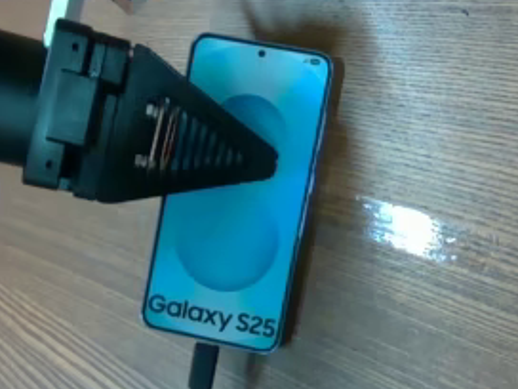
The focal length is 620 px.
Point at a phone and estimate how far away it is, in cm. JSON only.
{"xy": [229, 231], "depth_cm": 29.4}
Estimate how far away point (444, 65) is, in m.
0.265
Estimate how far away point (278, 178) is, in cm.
29.2
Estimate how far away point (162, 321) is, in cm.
29.4
